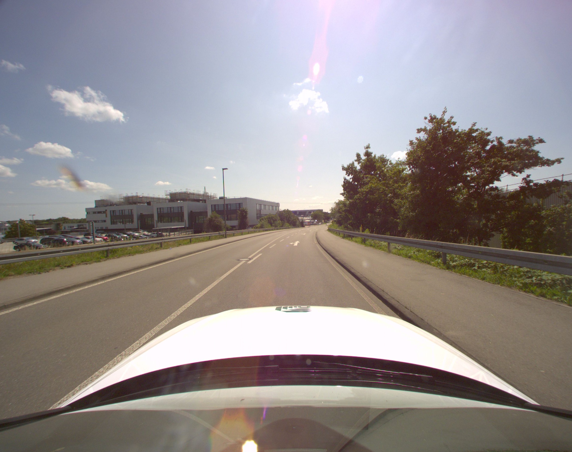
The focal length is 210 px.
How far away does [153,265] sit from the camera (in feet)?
27.9

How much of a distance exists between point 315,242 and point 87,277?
1489 centimetres

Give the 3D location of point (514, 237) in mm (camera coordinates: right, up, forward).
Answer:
(9102, -516, 8680)

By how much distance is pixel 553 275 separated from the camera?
4.04 metres

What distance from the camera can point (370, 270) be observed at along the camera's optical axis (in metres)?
6.35

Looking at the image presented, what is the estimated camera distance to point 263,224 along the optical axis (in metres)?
53.5

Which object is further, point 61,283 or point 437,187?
point 437,187

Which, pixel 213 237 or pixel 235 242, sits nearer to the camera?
pixel 235 242

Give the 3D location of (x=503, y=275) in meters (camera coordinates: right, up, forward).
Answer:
(4.94, -1.16, 4.96)

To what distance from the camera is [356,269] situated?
6.64 meters

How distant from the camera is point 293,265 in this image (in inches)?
320

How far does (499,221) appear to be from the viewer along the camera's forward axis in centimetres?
973

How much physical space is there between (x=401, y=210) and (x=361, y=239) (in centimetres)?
392

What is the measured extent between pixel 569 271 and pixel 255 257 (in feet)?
30.0

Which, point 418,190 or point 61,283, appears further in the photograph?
point 418,190

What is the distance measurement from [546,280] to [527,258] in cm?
59

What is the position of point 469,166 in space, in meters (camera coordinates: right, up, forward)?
(7.63, 2.46, 9.10)

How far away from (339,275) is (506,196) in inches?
372

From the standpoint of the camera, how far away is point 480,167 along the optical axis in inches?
343

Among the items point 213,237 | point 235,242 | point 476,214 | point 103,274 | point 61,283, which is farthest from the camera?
point 213,237

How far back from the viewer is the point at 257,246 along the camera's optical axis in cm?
1570

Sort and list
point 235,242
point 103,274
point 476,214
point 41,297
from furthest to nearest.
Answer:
point 235,242 > point 476,214 > point 103,274 > point 41,297

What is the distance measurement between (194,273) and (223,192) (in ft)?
63.4
